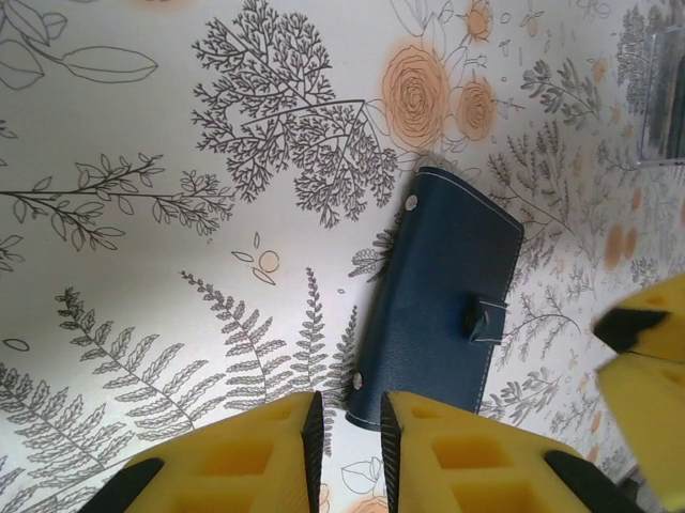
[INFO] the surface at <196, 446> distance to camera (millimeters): 68
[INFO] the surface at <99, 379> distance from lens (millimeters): 109
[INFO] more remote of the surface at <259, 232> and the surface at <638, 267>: surface at <638, 267>
